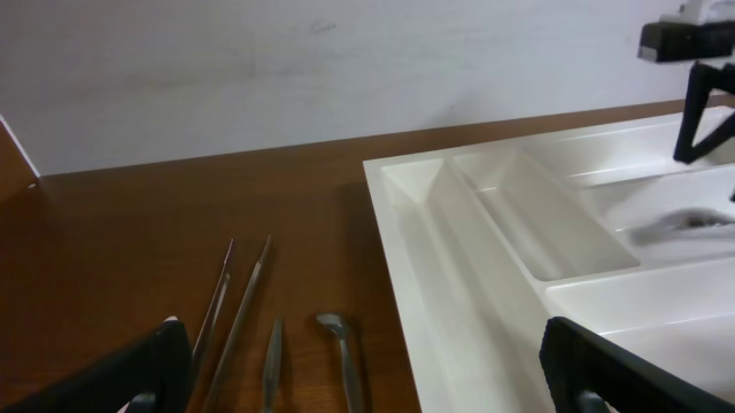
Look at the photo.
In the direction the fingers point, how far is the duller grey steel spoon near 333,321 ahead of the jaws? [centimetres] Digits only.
15.8

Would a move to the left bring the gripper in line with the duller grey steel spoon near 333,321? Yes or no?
Yes.

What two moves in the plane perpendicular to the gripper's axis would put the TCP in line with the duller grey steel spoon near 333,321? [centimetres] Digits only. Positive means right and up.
-2.8, -14.2

